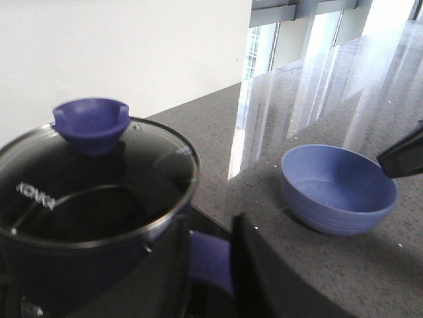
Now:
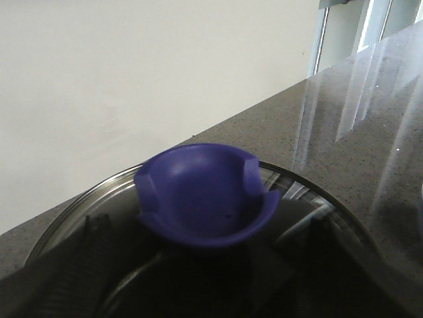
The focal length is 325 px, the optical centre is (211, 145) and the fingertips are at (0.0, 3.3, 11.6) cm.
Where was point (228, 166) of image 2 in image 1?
[109, 109]
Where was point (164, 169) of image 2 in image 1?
[72, 108]
